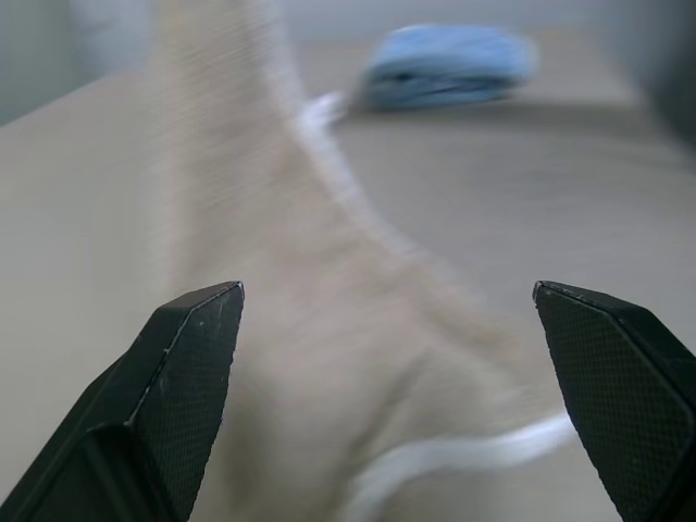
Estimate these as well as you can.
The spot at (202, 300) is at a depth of 8.2 centimetres.
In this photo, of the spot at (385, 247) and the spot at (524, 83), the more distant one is the spot at (524, 83).
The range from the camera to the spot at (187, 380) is 7.0 centimetres.
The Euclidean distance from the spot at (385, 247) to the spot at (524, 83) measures 29.6 centimetres.
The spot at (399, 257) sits 24.5 centimetres from the camera.
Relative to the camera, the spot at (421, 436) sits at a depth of 16.3 centimetres.
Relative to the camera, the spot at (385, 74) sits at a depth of 42.5 centimetres.
